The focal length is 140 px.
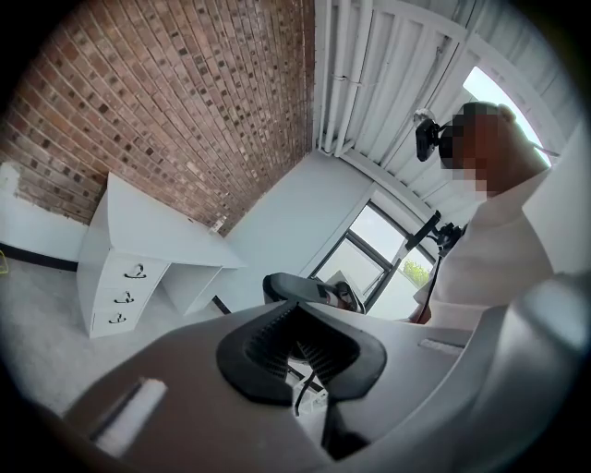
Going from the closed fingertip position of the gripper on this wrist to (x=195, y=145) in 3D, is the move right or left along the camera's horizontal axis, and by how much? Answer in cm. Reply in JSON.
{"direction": "left", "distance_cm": 72.1}

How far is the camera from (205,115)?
669 mm

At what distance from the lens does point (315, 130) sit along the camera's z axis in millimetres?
1723

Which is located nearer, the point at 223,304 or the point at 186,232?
the point at 186,232

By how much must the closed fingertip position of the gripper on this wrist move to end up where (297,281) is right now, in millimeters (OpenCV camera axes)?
(-5, 7, 63)

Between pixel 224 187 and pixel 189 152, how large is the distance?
0.52 m

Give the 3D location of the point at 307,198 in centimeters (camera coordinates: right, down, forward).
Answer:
(17.8, -50.4, 191.1)

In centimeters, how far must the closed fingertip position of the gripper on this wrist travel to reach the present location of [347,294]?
12.6

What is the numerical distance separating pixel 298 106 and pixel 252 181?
1.01 m

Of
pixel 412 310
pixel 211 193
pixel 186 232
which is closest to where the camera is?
pixel 186 232

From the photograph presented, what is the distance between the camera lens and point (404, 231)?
6.789 feet

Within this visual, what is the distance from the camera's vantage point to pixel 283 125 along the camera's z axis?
1.27m

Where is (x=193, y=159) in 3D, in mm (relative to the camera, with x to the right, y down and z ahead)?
(-758, -557, 828)

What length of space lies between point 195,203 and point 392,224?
9.162ft

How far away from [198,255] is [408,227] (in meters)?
2.81

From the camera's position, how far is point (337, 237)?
1.76 metres

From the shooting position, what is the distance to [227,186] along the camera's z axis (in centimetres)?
130.1

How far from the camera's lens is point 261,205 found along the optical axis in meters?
1.93

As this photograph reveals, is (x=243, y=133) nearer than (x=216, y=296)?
Yes

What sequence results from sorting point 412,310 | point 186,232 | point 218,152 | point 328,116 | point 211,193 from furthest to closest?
point 412,310, point 328,116, point 211,193, point 218,152, point 186,232

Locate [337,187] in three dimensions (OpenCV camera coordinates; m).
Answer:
(0.616, -0.673, 1.929)

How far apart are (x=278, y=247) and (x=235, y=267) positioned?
653 millimetres

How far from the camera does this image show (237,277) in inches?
66.86

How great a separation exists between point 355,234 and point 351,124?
5.403 ft

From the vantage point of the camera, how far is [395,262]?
188.2 centimetres

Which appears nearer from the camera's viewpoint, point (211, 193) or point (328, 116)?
point (211, 193)

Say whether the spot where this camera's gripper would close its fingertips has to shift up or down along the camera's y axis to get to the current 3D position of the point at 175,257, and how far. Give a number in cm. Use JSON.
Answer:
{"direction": "down", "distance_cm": 6.9}
